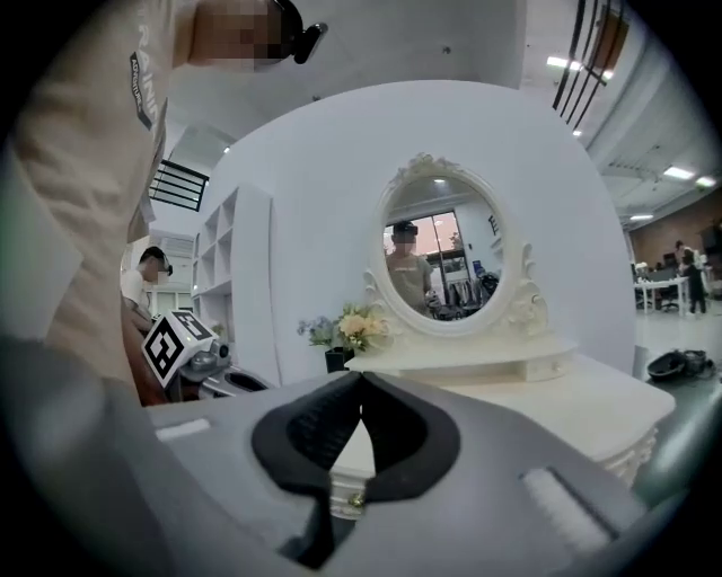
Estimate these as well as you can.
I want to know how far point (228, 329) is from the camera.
119.3 centimetres
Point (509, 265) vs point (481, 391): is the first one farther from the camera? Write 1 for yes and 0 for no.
1
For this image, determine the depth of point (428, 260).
62.6 centimetres
